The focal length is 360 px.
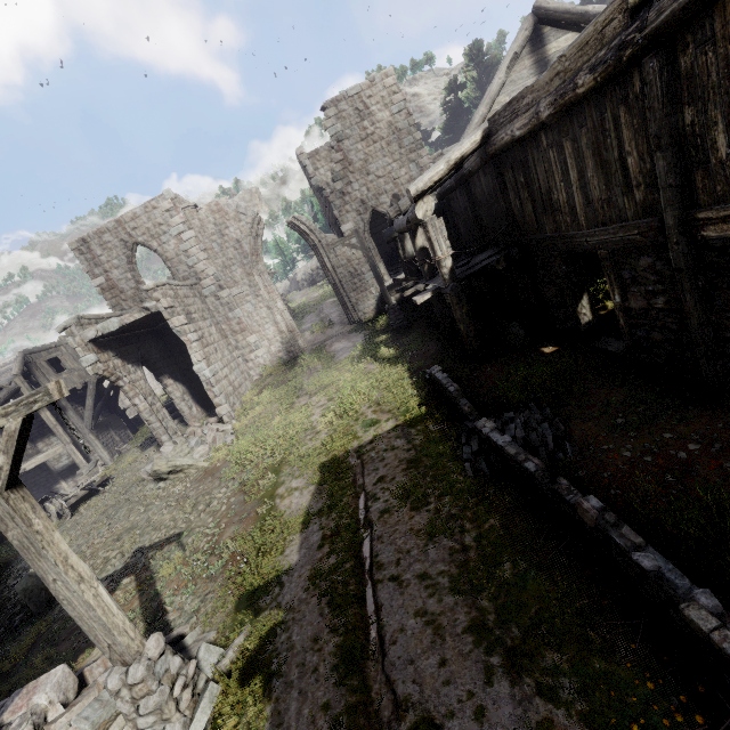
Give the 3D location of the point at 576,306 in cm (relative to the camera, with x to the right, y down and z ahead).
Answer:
(489, -136, 843)

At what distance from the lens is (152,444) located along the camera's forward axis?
68.8ft

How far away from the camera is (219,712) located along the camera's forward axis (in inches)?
191

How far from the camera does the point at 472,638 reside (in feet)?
13.6

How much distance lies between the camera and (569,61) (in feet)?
19.1

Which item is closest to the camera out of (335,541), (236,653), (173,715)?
(173,715)

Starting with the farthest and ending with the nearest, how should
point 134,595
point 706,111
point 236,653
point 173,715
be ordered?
point 134,595 > point 236,653 > point 173,715 > point 706,111

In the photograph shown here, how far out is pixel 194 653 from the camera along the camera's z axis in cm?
569

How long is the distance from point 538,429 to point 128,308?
68.9 ft

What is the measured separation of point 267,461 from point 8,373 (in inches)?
759

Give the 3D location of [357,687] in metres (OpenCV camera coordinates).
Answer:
(-0.09, 3.77, 4.27)

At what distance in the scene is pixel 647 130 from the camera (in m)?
5.06

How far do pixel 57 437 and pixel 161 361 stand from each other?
322 inches

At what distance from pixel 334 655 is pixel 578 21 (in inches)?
693

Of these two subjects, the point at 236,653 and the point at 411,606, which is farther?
the point at 236,653

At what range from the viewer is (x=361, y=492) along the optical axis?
754 centimetres

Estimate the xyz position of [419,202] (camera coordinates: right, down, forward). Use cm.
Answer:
(139, -417, 937)

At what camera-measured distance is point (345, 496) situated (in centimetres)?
764

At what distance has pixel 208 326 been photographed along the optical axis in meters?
18.3

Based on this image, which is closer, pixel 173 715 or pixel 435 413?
pixel 173 715

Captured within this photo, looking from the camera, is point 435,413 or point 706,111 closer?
point 706,111

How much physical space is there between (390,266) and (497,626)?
24214 millimetres

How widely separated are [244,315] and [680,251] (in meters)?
18.9
